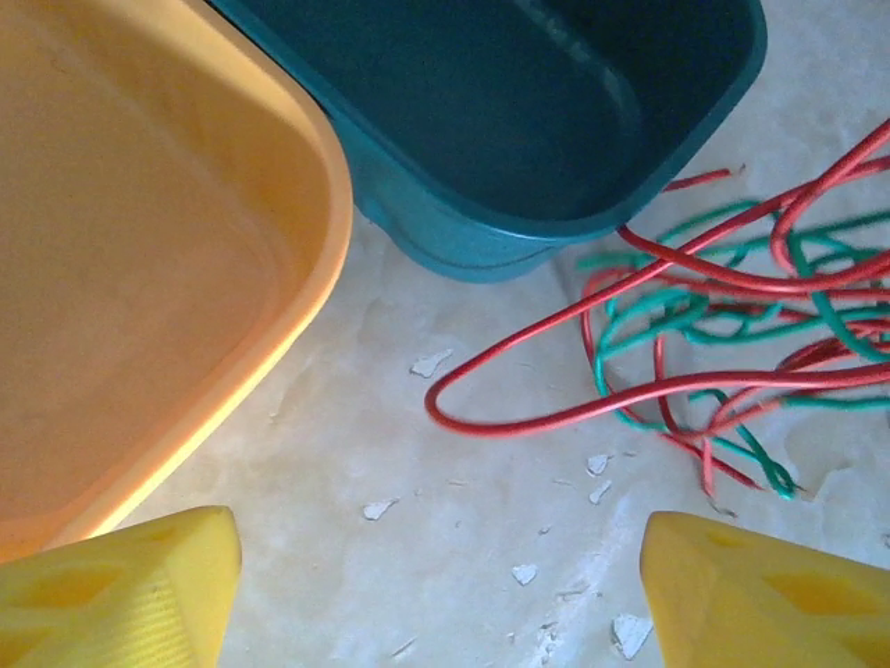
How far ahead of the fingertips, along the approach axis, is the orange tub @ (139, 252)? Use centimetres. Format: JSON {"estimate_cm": 10.6}
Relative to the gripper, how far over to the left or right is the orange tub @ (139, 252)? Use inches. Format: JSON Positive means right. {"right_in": -4.0}
